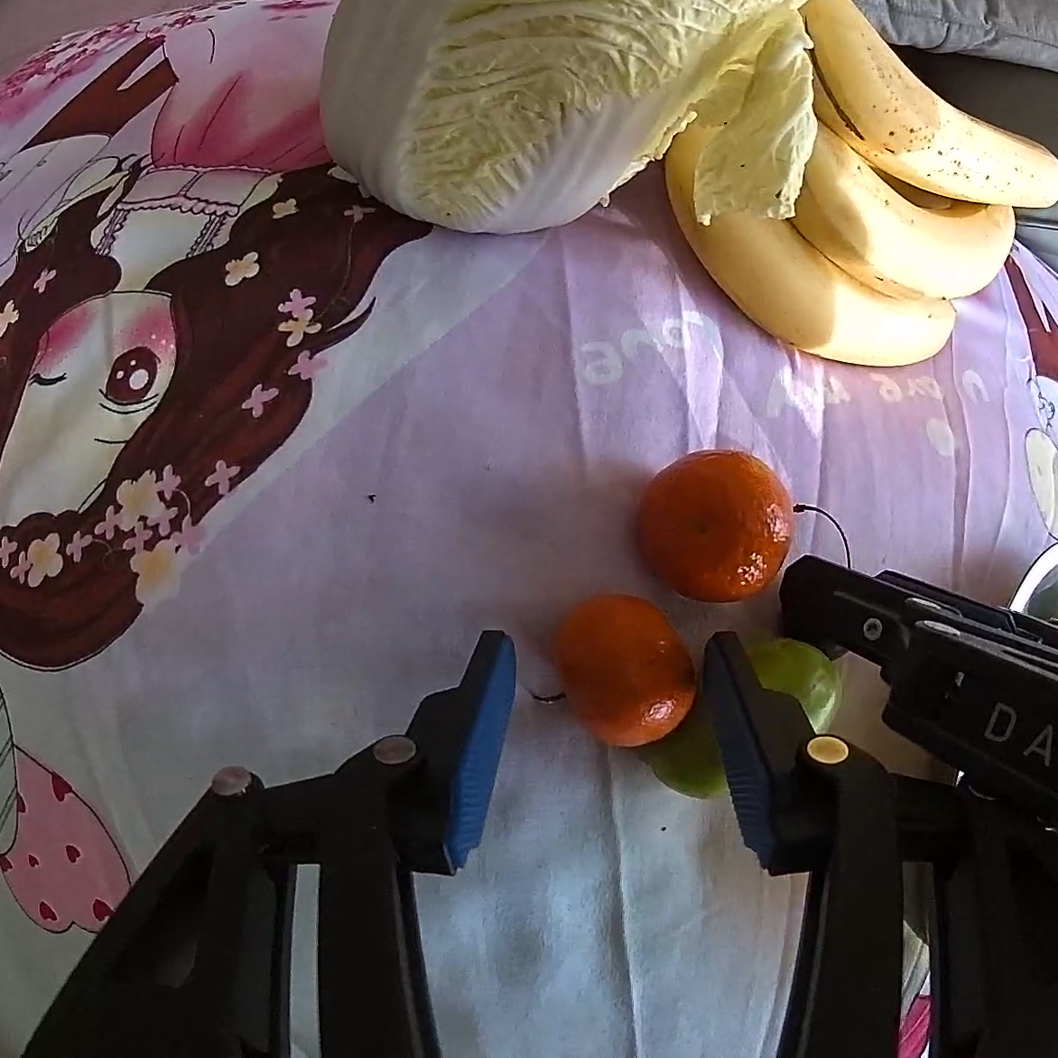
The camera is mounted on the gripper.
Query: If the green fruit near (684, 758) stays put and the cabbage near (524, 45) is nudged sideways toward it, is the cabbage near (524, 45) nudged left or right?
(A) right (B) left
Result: A
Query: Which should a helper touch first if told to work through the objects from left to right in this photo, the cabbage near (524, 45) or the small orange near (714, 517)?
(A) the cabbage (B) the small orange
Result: A
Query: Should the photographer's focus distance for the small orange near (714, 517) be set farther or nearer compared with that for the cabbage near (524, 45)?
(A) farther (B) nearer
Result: A
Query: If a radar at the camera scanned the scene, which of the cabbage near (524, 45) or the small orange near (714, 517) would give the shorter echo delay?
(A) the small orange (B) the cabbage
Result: B
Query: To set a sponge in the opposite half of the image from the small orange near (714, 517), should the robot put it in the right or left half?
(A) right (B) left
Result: B
